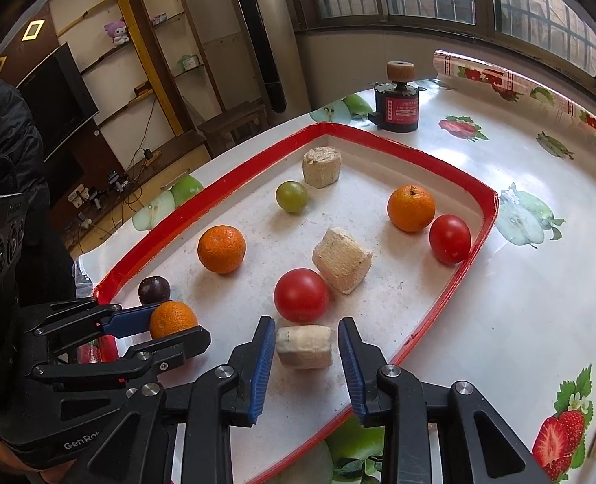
Tell me if the tray at (444,301) is farther away than the plum at (153,289). Answer: no
What is the depth value of the pale chunk at (304,346)? Roughly is fine. Write numbers in words. Answer: one hundred nine millimetres
Determine whether the spot at pixel (305,65) or the spot at pixel (497,290) is closer to the camera. Answer: the spot at pixel (497,290)
At what distance from the camera does the spot at pixel (316,76) appear? Roughly is fine. Write numbers in words. Answer: one thousand six hundred seventy millimetres
Say how far the pale chunk at (304,346) is from the spot at pixel (497,290). Roughly is fine. Write numbers in words. Answer: one hundred thirty-six millimetres
I need to know if the spot at pixel (285,341) is closer than 54 millimetres to the camera. Answer: no
